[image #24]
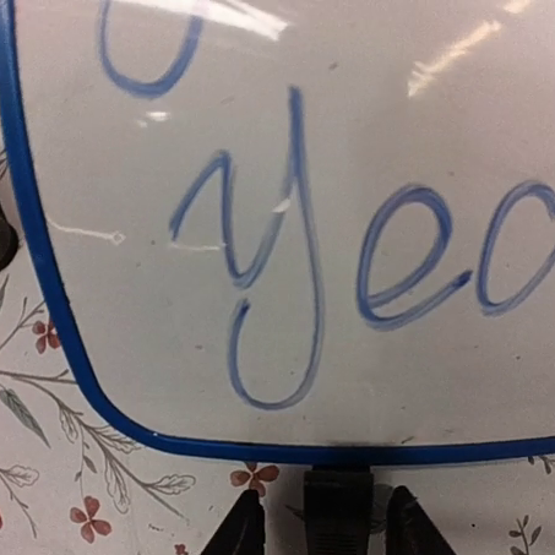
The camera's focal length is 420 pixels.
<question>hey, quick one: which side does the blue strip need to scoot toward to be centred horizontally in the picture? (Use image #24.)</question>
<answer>right</answer>
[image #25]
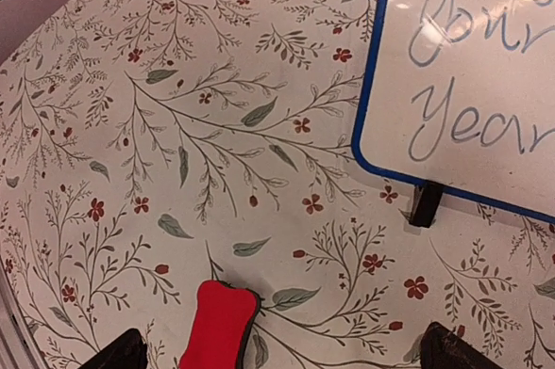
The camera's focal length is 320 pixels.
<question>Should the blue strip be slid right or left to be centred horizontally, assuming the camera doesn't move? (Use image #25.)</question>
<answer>left</answer>
